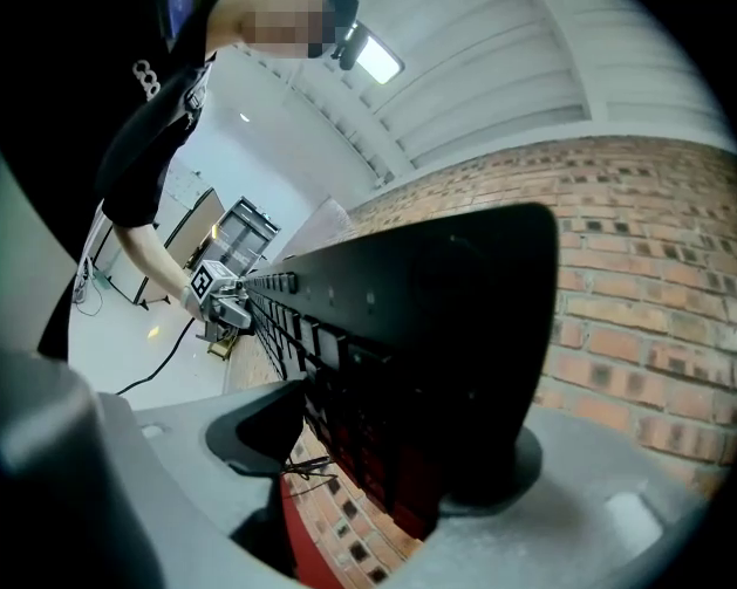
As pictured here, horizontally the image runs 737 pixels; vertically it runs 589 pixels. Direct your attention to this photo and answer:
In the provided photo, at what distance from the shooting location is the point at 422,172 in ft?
4.015

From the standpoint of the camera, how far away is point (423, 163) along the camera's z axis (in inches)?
58.14

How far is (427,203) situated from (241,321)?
96.0 cm

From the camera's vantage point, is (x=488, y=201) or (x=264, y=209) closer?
(x=488, y=201)

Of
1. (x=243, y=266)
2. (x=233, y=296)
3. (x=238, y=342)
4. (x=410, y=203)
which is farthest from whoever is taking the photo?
(x=243, y=266)

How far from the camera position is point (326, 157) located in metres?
1.633

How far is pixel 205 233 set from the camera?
2.217m

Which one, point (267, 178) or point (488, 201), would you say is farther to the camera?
point (267, 178)

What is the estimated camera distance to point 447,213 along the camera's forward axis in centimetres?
69.1

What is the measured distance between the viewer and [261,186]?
172.50 inches

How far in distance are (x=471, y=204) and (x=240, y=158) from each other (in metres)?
6.076

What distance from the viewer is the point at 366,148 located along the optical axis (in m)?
1.581

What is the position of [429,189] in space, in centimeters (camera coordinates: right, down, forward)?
(36.5, -63.3, 94.8)

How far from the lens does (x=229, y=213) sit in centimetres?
443.9

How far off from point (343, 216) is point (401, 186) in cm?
93.9

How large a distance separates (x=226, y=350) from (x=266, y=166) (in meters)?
5.149

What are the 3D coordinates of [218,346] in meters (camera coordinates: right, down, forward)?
(-2.217, 0.760, 2.117)
